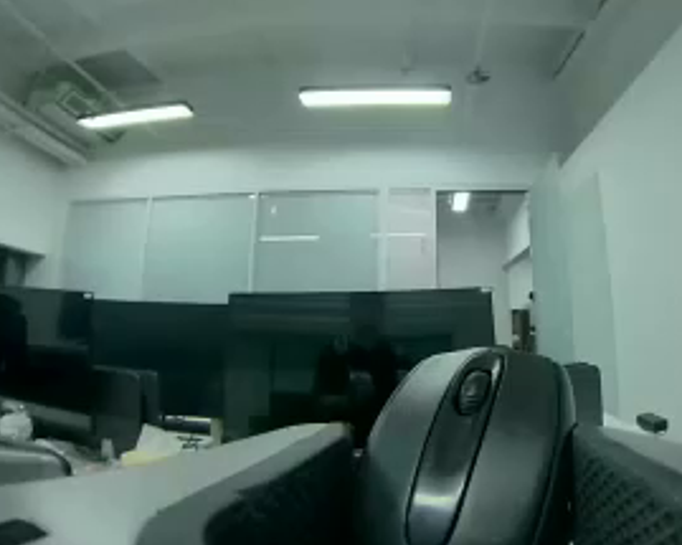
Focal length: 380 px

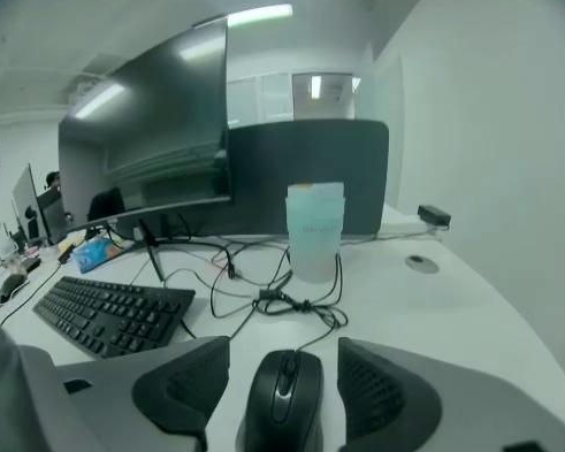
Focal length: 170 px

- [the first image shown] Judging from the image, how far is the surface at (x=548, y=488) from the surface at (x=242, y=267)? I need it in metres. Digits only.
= 4.08
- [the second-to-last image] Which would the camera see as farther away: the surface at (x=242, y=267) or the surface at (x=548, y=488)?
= surface at (x=242, y=267)
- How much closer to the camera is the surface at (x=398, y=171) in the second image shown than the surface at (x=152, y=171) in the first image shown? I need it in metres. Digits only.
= 2.59
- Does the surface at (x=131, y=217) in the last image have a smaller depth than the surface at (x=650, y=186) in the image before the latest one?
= yes
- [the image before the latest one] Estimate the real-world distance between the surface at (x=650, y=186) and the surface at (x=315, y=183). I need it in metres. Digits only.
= 3.08
